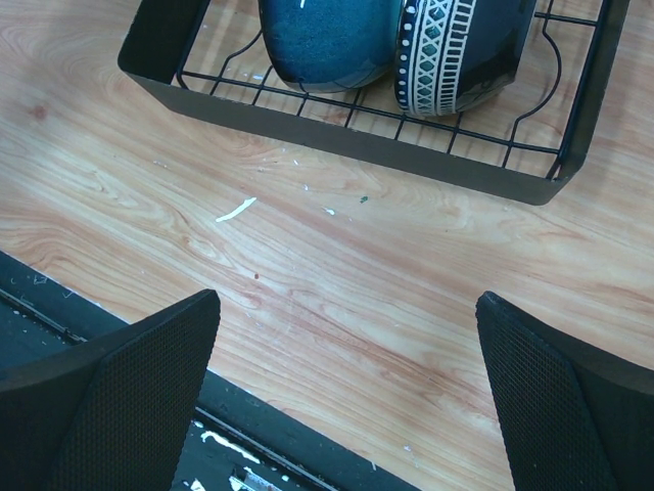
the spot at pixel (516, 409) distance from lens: 10.7 centimetres
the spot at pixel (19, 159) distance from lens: 39.2 centimetres
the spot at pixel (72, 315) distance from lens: 35.6 centimetres
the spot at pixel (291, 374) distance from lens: 30.3 centimetres
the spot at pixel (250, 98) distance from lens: 34.6 centimetres
